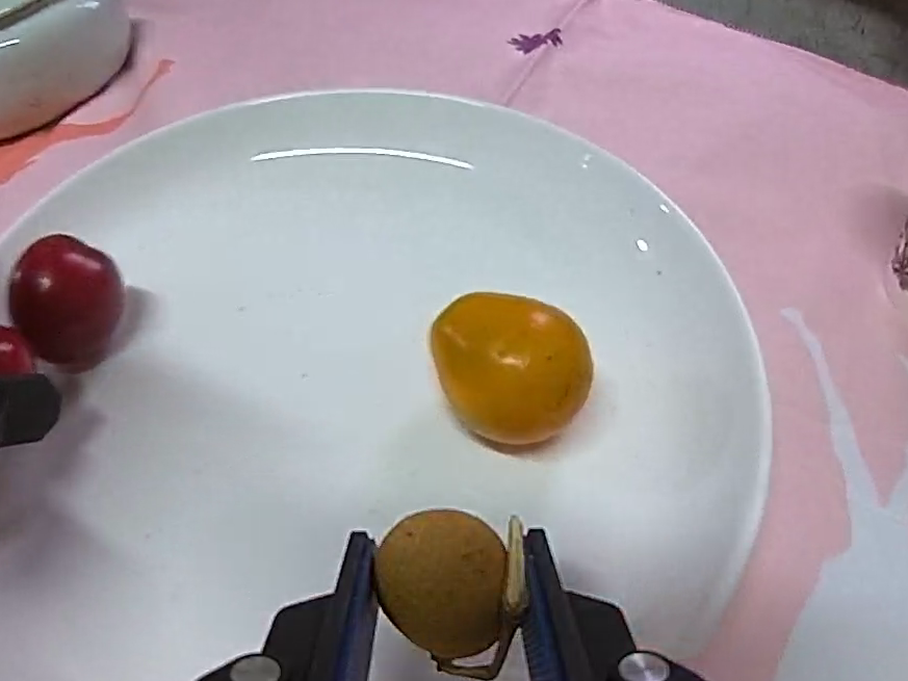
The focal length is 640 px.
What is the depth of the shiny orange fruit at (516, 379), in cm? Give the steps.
Actual span: about 4.0 cm
Opposite edges: (499, 292), (530, 447)
Span in the image = sqrt((530 - 499)^2 + (447 - 292)^2) = 158 px
Distance = focal length * actual span / span in the image = 640 * 4.0 / 158 = 16.2 cm
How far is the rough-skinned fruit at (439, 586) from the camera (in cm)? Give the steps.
Actual span: about 2.2 cm
Opposite edges: (377, 586), (506, 586)
Span in the image = 506 - 377 = 129 px
Distance = focal length * actual span / span in the image = 640 * 2.2 / 129 = 10.9 cm
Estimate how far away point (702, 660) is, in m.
0.143
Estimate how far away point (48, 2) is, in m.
0.256
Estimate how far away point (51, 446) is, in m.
0.170
